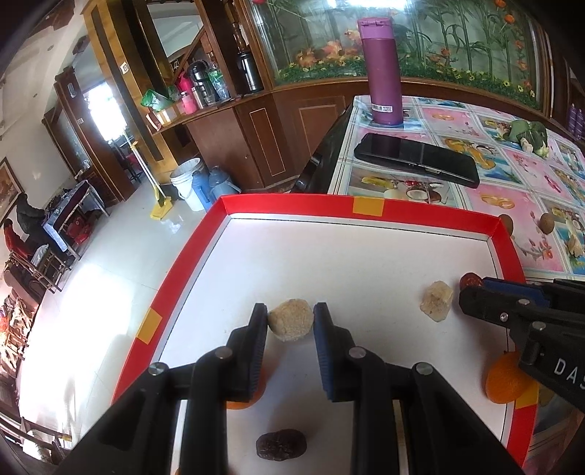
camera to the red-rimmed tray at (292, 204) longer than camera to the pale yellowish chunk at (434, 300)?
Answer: Yes.
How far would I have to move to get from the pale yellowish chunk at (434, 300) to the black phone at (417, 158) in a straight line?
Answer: 20.1 cm.
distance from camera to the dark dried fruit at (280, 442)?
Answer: 8.2 cm.
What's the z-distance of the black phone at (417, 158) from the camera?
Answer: 23.1 cm.
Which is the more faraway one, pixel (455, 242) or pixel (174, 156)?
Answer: Pixel (174, 156).
